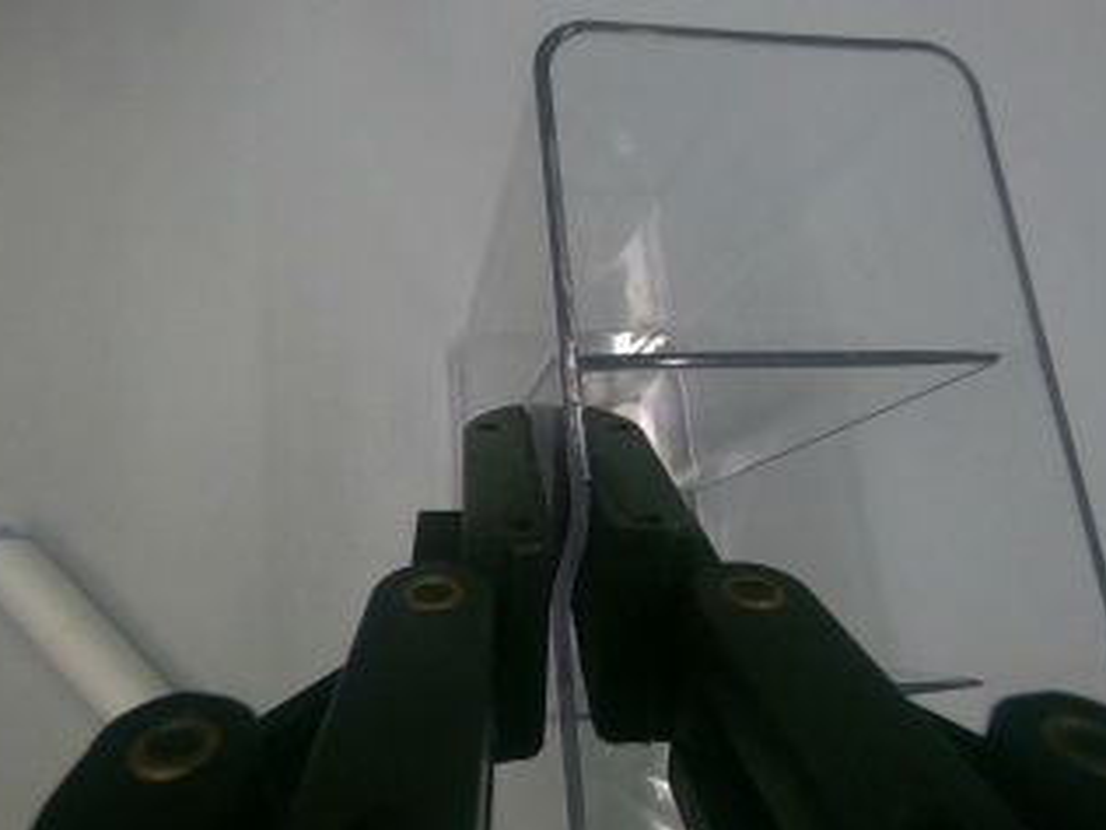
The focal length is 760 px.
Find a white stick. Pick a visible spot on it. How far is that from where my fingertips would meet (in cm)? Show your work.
Where the fingertips would meet: at (525, 464), depth ≈ 11.2 cm
White stick: at (19, 576), depth ≈ 16.0 cm
Ahead = object depth - fingertip depth = 16.0 - 11.2 = 4.8 cm
Right of the fingertips ≈ -10.3 cm
Down from the fingertips ≈ 2.7 cm
Distance = √(ahead² + right² + down²) = √(4.8² + (-10.3)² + 2.7²) = 11.7 cm
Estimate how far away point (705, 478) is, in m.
0.19
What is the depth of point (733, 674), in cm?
6.1
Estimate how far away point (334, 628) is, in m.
0.17
